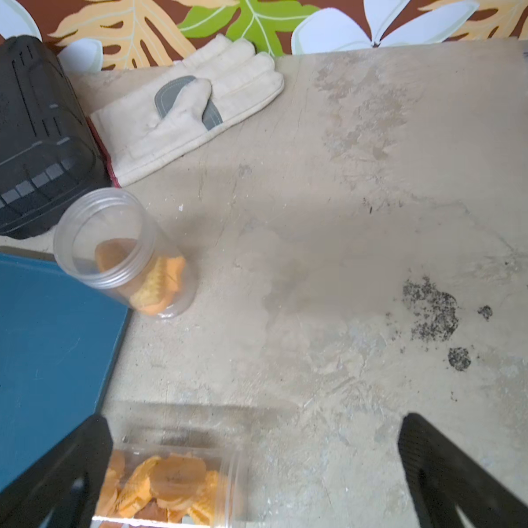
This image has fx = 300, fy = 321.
* **gripper tip distance to the jar at x=111, y=248:** 0.175 m
